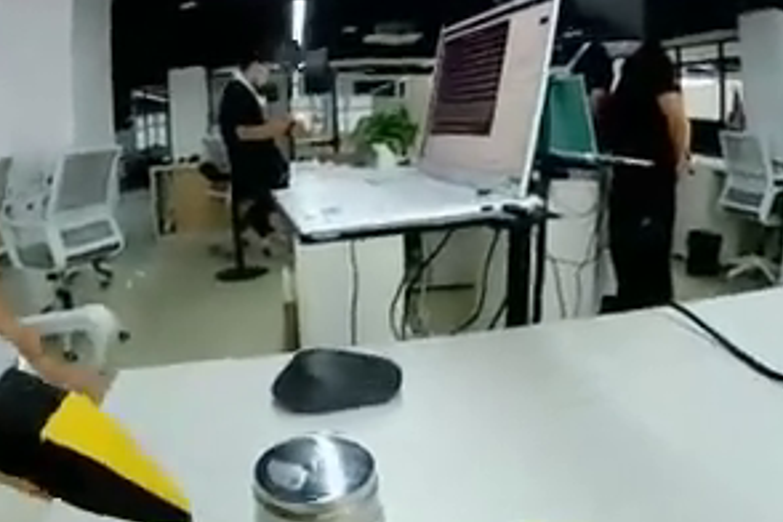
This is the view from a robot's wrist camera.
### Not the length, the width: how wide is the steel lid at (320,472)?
around 4.2 cm

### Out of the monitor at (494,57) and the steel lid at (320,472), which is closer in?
the steel lid

